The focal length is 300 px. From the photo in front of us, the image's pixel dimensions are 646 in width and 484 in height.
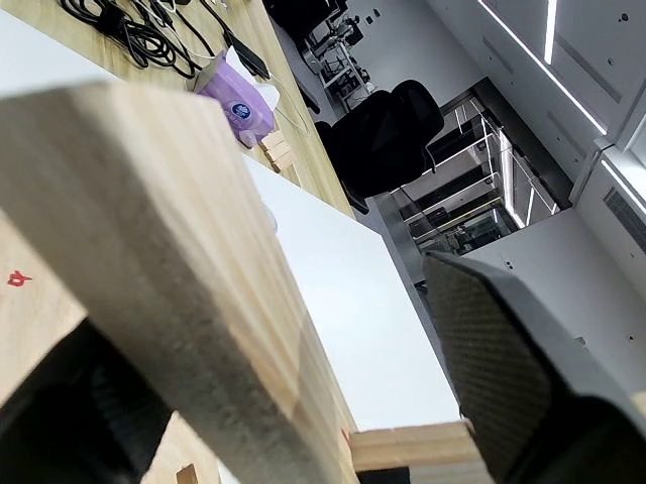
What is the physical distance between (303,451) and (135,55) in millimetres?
513

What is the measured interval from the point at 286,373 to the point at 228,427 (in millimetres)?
15

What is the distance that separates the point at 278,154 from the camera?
65.3 centimetres

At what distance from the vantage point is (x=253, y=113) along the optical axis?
50.1 centimetres

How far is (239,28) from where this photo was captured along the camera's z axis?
0.862 metres

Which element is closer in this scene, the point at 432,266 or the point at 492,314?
the point at 492,314

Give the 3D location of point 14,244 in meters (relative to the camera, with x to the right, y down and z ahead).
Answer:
(-0.183, -0.004, 0.180)

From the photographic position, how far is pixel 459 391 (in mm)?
77

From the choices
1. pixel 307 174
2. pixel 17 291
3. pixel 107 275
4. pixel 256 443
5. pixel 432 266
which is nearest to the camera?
pixel 107 275

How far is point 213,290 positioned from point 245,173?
0.198 feet

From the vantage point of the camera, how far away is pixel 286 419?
6.5cm

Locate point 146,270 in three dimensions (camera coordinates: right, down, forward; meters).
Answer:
(-0.025, 0.003, 0.044)

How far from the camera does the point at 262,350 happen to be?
6.1 cm

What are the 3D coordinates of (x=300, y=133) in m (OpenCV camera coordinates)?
(-0.063, -0.340, 0.884)

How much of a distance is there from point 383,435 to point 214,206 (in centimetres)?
12.3

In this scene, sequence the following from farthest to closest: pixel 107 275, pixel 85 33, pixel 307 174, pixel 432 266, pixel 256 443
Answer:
pixel 307 174 → pixel 85 33 → pixel 432 266 → pixel 256 443 → pixel 107 275

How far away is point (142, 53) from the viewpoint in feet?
1.366

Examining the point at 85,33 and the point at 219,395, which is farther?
the point at 85,33

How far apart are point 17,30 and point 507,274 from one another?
440 millimetres

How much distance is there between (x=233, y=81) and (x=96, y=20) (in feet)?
0.584

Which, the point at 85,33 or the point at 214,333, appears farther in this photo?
the point at 85,33

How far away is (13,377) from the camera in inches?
6.11

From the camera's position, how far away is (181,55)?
1.681 ft
